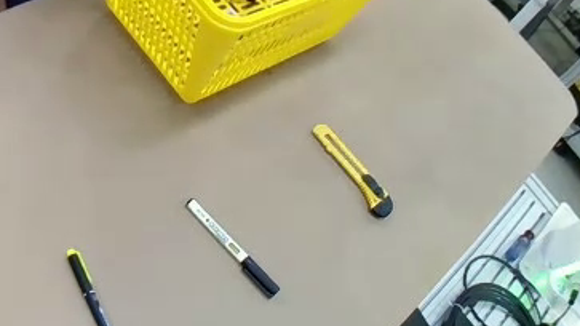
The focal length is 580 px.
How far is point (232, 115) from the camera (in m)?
0.704
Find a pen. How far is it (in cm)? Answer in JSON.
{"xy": [75, 259], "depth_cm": 53.7}
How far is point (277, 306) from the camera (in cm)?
60.8
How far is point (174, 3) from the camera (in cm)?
56.2
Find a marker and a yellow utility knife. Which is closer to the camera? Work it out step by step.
Marker: at (250, 267), depth ≈ 60.8 cm
Yellow utility knife: at (381, 205), depth ≈ 71.4 cm
Comparison: 60.8 < 71.4
Closer to the camera: marker
